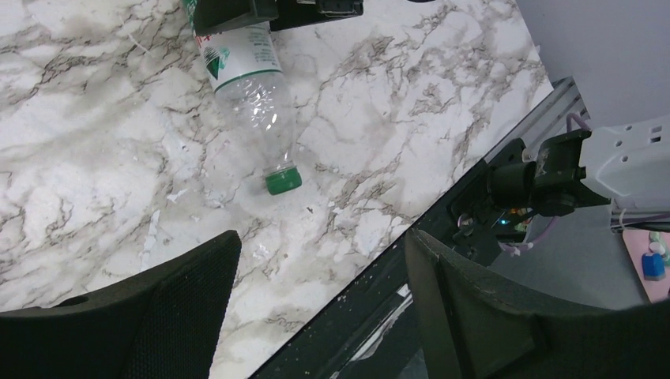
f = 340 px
- farthest of pixel x=543, y=307 and pixel x=167, y=194: Pixel x=167, y=194
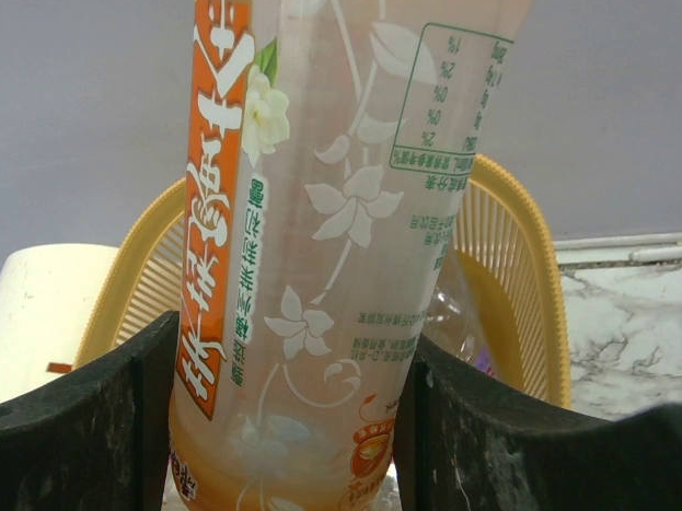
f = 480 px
- farthest of pixel x=515, y=113 and pixel x=436, y=51: Pixel x=515, y=113
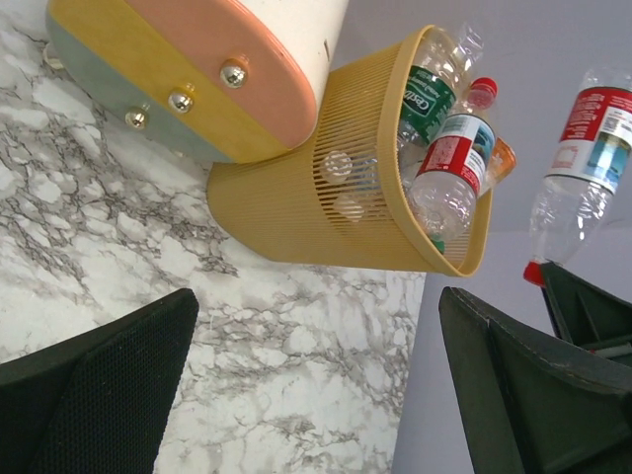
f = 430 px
- farthest of pixel x=328, y=382 and pixel x=30, y=249: Pixel x=328, y=382
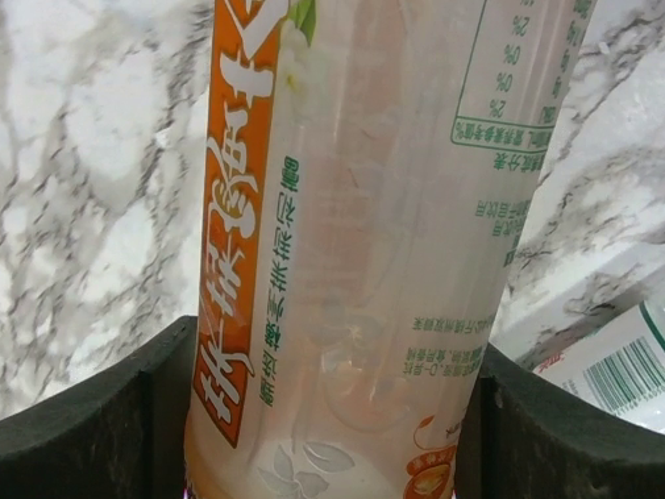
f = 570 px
- farthest of pixel x=239, y=317 and pixel x=565, y=158: Pixel x=565, y=158
